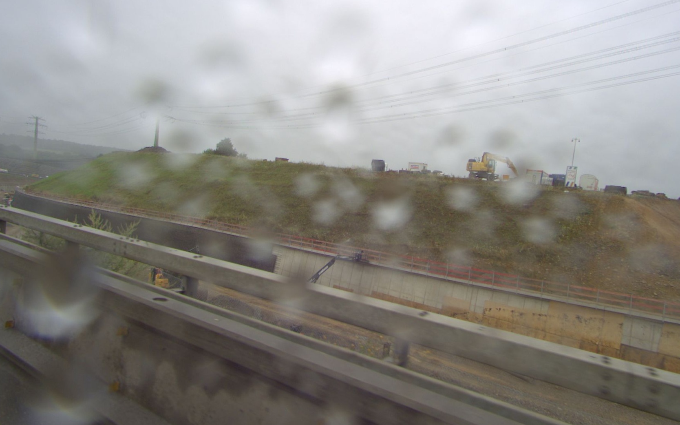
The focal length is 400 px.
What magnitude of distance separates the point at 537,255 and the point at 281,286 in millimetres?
28424

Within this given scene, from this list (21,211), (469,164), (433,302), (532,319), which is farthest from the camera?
(469,164)

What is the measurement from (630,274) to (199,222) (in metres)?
56.9

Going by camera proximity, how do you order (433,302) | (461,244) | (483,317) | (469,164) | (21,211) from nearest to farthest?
(21,211)
(483,317)
(433,302)
(461,244)
(469,164)

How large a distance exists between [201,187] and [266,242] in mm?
34383

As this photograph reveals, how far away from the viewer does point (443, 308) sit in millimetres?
37009

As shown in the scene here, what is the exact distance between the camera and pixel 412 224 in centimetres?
4784

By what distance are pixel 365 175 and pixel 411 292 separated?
30.9 meters

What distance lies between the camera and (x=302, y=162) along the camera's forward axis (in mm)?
80058

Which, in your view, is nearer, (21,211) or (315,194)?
(21,211)

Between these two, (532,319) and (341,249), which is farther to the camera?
(341,249)

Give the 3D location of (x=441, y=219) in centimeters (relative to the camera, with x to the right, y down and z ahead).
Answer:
(1199, 74, 4733)

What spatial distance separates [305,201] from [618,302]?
40.8 m

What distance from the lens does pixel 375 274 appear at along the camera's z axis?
1641 inches

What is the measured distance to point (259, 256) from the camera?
5166cm

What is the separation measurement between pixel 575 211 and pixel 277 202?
40.4m

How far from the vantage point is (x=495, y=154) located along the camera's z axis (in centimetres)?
5706

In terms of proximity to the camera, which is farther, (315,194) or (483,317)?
(315,194)

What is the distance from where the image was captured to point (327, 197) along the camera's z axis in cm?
5901

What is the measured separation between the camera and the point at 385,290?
40.7m

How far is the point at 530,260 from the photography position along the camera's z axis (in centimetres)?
3777

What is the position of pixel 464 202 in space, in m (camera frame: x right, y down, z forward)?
(15.29, -1.24, 49.05)

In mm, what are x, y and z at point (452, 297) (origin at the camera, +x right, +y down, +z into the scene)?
(10335, 7535, 36741)
